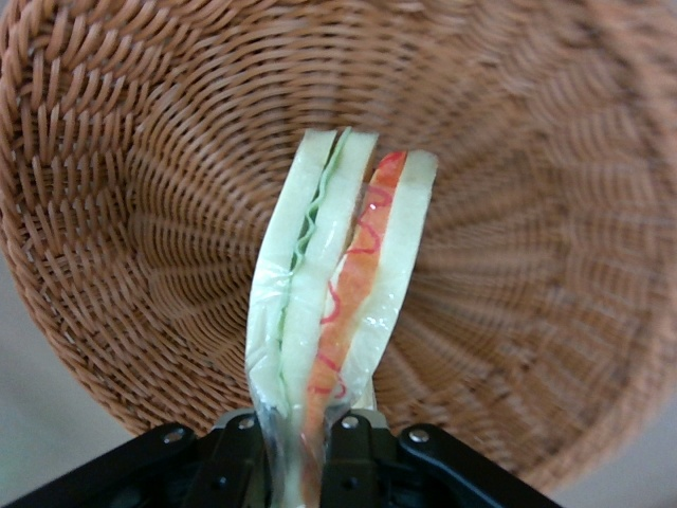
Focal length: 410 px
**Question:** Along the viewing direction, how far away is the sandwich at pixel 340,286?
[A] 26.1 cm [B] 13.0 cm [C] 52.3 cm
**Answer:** [B] 13.0 cm

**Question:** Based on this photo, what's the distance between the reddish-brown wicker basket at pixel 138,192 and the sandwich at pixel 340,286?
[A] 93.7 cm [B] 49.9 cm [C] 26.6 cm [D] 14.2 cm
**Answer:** [D] 14.2 cm

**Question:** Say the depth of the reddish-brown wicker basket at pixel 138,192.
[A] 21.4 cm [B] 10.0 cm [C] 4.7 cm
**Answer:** [A] 21.4 cm

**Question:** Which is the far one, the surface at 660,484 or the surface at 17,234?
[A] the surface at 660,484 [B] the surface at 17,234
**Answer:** [A] the surface at 660,484

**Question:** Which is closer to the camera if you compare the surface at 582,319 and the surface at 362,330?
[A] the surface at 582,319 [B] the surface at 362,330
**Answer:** [B] the surface at 362,330

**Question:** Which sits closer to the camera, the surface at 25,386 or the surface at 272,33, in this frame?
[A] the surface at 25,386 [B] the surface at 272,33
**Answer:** [B] the surface at 272,33

